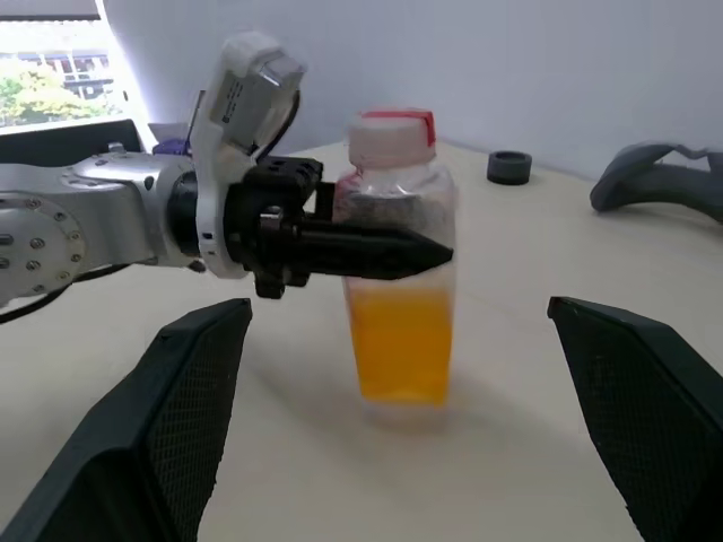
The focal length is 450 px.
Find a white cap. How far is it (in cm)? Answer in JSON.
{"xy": [388, 138], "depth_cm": 20.0}
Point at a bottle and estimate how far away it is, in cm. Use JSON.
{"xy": [398, 186], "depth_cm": 20.9}
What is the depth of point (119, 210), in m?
0.238
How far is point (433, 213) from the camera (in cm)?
21.1
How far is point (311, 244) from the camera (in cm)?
22.0
